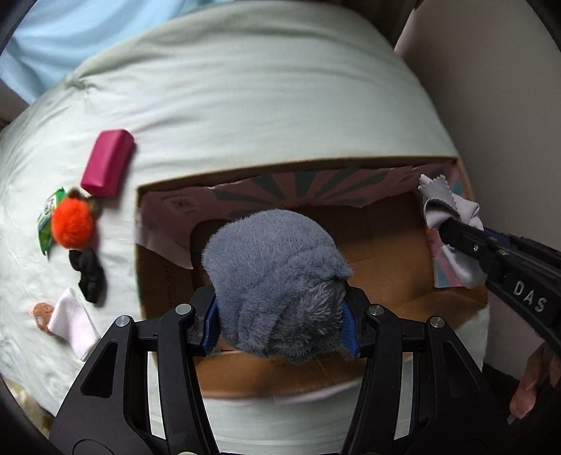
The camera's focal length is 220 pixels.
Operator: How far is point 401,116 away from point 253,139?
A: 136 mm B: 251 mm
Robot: B: 251 mm
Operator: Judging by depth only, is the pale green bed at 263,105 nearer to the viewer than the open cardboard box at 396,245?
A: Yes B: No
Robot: B: No
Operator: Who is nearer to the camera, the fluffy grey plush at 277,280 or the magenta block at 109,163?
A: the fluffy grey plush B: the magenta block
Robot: A: the fluffy grey plush
